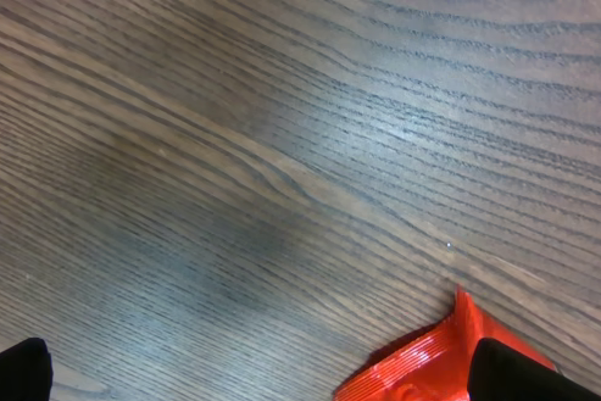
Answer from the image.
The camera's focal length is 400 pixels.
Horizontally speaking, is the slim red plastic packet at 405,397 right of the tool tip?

yep

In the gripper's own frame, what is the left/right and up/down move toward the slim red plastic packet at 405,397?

right 84 mm / down 112 mm

